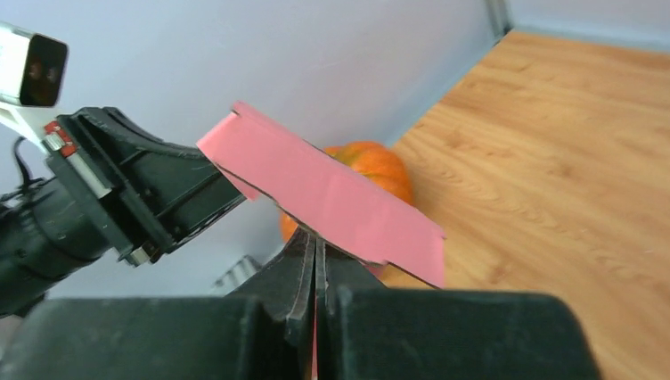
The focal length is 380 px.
Point (637, 359) is at a depth of 401 mm.
Measured from the camera, point (390, 190) is 540 mm away.
The distance from the camera to point (152, 25) is 518 mm.
Point (446, 216) appears at a camera distance of 607 mm.
By my estimate, point (532, 227) is 529 mm from the camera.
Point (332, 66) appears at a camera distance of 685 mm.
Point (500, 95) has a depth from the camera of 701 mm.
